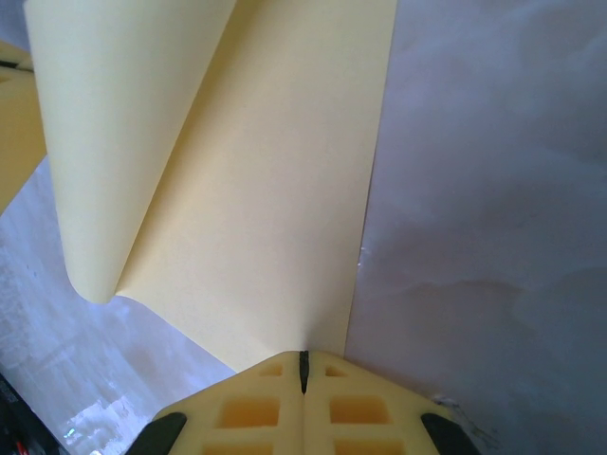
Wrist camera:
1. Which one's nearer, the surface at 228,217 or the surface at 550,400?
the surface at 550,400
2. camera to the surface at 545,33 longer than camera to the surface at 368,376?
no
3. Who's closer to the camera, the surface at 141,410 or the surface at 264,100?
the surface at 264,100
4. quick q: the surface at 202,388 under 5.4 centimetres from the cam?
no
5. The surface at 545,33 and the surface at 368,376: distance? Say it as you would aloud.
six centimetres
